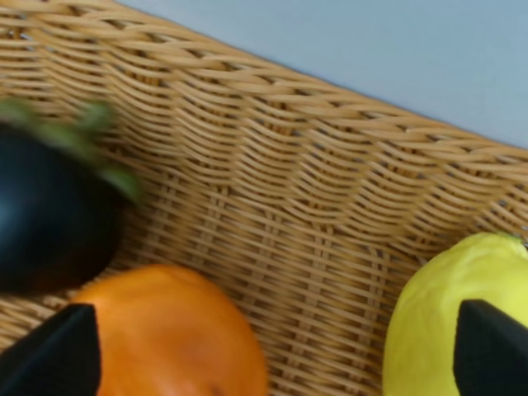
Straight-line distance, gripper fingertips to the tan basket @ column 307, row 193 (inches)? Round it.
3 inches

